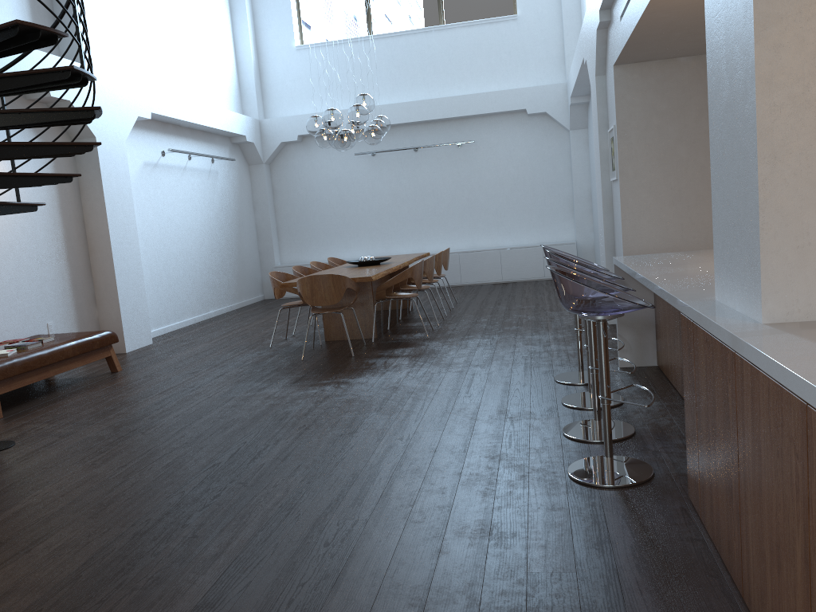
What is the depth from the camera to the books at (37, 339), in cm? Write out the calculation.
Edges: (26, 339), (55, 340)
Actual size parallel to the image plane ~ 26.7 cm
Size in the image = sqrt((55 - 26)**2 + (340 - 339)**2) = 29 px
Focal length ~ 710 px
Distance from the camera = focal length * actual size / size in the image = 710 * 26.7 / 29 = 653.7 cm
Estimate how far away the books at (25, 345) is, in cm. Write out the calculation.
Edges: (4, 347), (42, 344)
Actual size parallel to the image plane ~ 34.7 cm
Size in the image = sqrt((42 - 4)**2 + (347 - 344)**2) = 38 px
Distance from the camera = focal length * actual size / size in the image = 710 * 34.7 / 38 = 648.3 cm
